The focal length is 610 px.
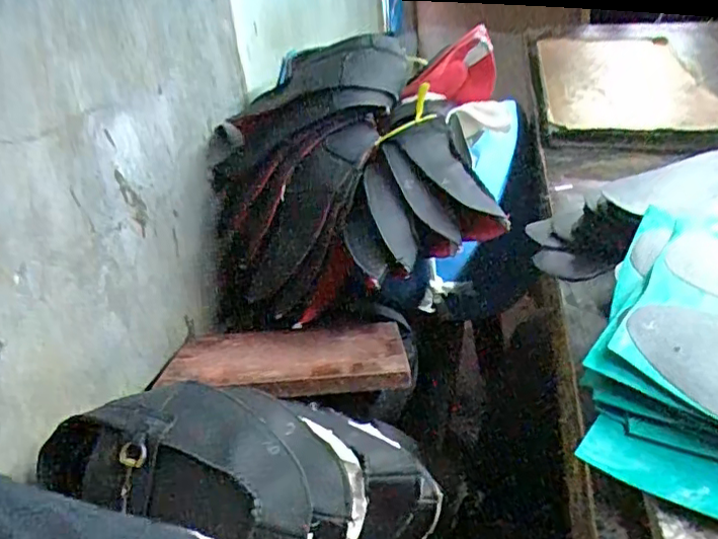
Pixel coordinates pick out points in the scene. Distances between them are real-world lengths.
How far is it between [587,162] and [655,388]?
0.52 meters

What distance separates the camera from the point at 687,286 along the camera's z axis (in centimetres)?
42.4

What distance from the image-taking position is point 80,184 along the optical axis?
24.80 inches

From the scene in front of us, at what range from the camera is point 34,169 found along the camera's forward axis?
0.56m

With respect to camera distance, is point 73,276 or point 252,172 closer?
point 73,276

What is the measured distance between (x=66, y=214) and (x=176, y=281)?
8.51 inches

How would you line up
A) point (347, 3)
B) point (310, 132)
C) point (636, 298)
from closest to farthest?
point (636, 298)
point (310, 132)
point (347, 3)

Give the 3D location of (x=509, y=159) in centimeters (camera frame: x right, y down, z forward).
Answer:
(23.1, -16.8, 93.8)

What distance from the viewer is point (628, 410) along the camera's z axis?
0.37 metres

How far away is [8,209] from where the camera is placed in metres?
0.54

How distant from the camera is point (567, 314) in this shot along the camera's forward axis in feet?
1.73

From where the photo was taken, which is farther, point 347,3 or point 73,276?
point 347,3

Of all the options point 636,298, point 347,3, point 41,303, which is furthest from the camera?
point 347,3

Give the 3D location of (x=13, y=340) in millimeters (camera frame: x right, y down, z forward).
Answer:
(-309, 64, 548)

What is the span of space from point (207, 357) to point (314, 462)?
1.022ft

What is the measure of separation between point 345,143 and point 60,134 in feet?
1.08

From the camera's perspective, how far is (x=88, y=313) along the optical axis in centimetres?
64.5

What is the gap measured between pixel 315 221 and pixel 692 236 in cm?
42.8

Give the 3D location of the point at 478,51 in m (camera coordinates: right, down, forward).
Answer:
(0.169, -0.309, 0.867)

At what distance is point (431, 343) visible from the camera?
0.93m

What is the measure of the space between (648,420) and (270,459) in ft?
0.88

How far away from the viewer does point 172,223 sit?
76.5 cm

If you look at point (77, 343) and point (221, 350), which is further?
point (221, 350)
